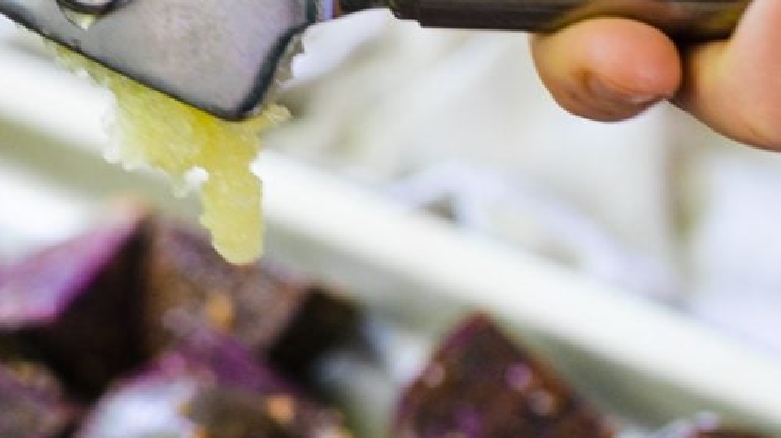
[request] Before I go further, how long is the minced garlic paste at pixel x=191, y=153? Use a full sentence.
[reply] The estimate for the length of the minced garlic paste at pixel x=191, y=153 is 3.7 cm.
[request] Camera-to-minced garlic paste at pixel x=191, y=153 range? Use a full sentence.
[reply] The minced garlic paste at pixel x=191, y=153 sits 36.8 cm from the camera.
